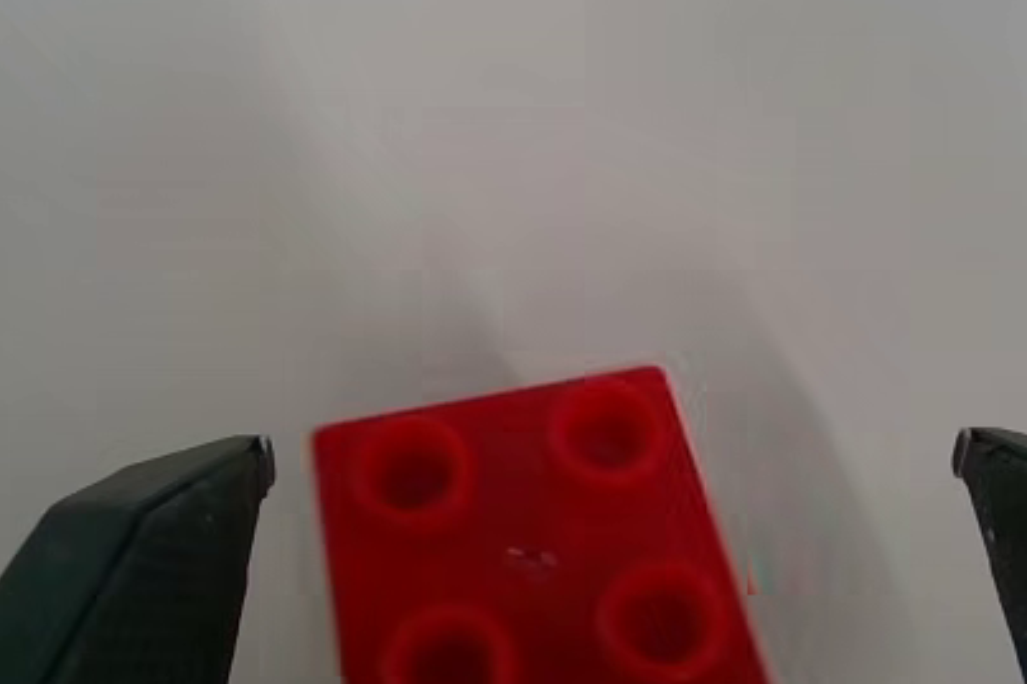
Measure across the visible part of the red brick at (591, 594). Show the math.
True span ≈ 3.5 cm
Edges: (338, 645), (732, 567)
Apparent span = √((732 − 338)² + (645 − 567)²) = 402 px
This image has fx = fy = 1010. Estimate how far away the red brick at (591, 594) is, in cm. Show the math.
Depth = focal length × true span / apparent span = 1010 × 3.5 / 402 = 8.8 cm
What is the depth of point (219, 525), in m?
0.086
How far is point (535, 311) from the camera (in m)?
0.140
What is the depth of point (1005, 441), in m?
0.093
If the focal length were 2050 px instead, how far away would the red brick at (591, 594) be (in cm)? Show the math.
Depth = focal length × true span / apparent span = 2050 × 3.5 / 402 = 17.8 cm
